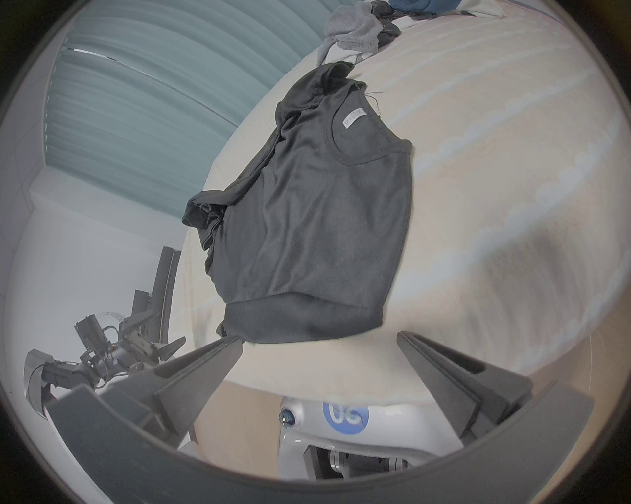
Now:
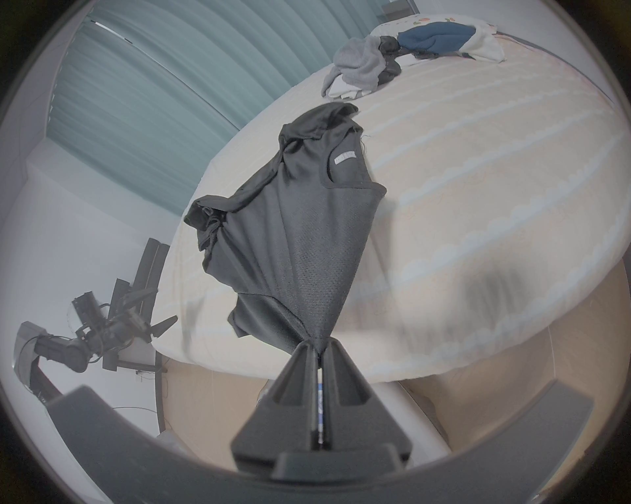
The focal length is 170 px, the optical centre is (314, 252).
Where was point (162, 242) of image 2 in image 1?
[176, 249]
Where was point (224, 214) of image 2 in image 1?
[223, 208]
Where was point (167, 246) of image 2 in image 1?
[179, 252]
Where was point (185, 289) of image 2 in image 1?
[195, 294]
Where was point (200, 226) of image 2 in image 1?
[200, 225]
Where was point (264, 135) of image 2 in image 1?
[261, 122]
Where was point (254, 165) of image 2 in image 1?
[253, 153]
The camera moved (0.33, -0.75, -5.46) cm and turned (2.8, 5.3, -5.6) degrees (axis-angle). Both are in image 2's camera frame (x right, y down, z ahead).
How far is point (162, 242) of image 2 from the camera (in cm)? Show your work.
In image 1: (176, 249)
Lens distortion: too large to triangulate
Depth ≈ 183.4 cm
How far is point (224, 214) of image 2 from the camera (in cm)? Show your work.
In image 1: (223, 208)
Lens distortion: too large to triangulate
Depth ≈ 37.3 cm
